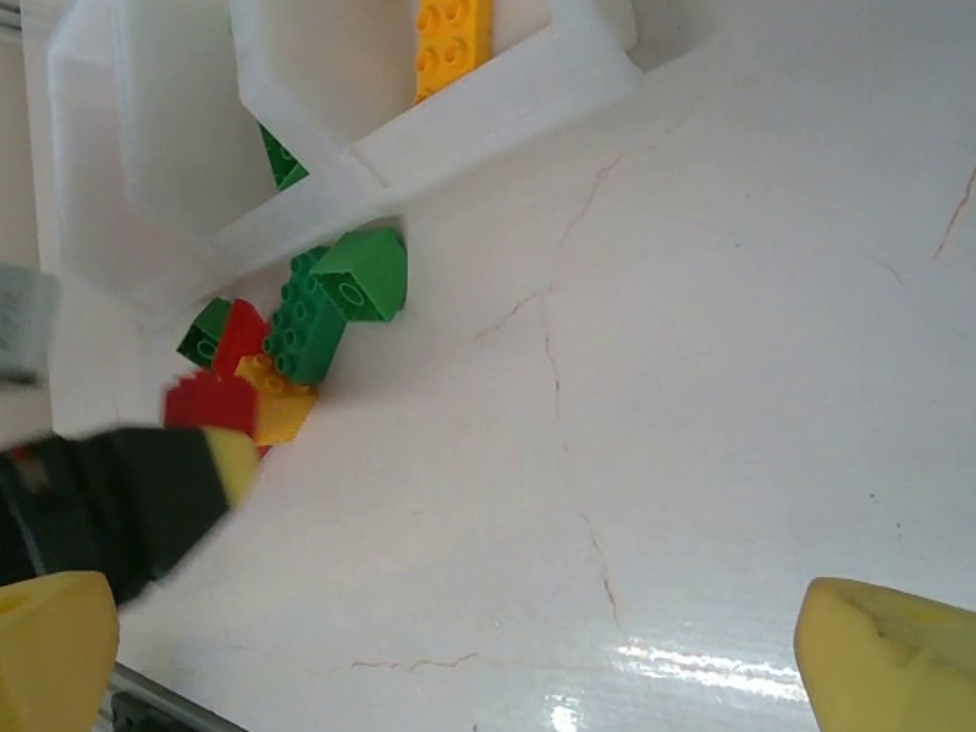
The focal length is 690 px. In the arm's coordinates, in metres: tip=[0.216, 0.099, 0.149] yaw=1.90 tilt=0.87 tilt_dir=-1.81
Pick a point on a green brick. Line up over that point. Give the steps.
Green brick: at (306, 326)
Going straight down, the gripper lands at: (810, 469)
Error right in the image ≈ -0.224 m
Error up in the image ≈ 0.042 m
Image right, in the arm's axes = (cos(yaw), sin(yaw)) = (cos(1.90), sin(1.90)) = (-0.323, 0.946)
Image up, in the arm's axes = (-sin(yaw), cos(yaw)) = (-0.946, -0.323)
Move = error right · image right + error up · image up = -0.224 · (-0.323, 0.946) + 0.042 · (-0.946, -0.323) = (0.033, -0.225) m
New position = tip + move = (0.216, 0.099) + (0.033, -0.225) = (0.249, -0.126) m
Distance to move = √(0.033² + (-0.225)²) = 0.227 m
Lined up before moving (within 0.02 m)? 0.227 ≥ 0.02, so no
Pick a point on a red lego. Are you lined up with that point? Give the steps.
Red lego: at (206, 400)
Going straight down, the gripper lands at: (810, 469)
Error right in the image ≈ -0.222 m
Error up in the image ≈ 0.008 m
Image right, in the arm's axes = (cos(yaw), sin(yaw)) = (cos(1.90), sin(1.90)) = (-0.323, 0.946)
Image up, in the arm's axes = (-sin(yaw), cos(yaw)) = (-0.946, -0.323)
Move = error right · image right + error up · image up = -0.222 · (-0.323, 0.946) + 0.008 · (-0.946, -0.323) = (0.064, -0.213) m
New position = tip + move = (0.216, 0.099) + (0.064, -0.213) = (0.280, -0.114) m
Distance to move = √(0.064² + (-0.213)²) = 0.222 m
Lined up (within 0.02 m)? 0.222 ≥ 0.02, so no
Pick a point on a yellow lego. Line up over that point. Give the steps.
Yellow lego: at (284, 400)
Going straight down, the gripper lands at: (810, 469)
Error right in the image ≈ -0.241 m
Error up in the image ≈ 0.004 m
Image right, in the arm's axes = (cos(yaw), sin(yaw)) = (cos(1.90), sin(1.90)) = (-0.323, 0.946)
Image up, in the arm's axes = (-sin(yaw), cos(yaw)) = (-0.946, -0.323)
Move = error right · image right + error up · image up = -0.241 · (-0.323, 0.946) + 0.004 · (-0.946, -0.323) = (0.074, -0.229) m
New position = tip + move = (0.216, 0.099) + (0.074, -0.229) = (0.290, -0.130) m
Distance to move = √(0.074² + (-0.229)²) = 0.241 m
Lined up before moving (within 0.02 m)? 0.241 ≥ 0.02, so no
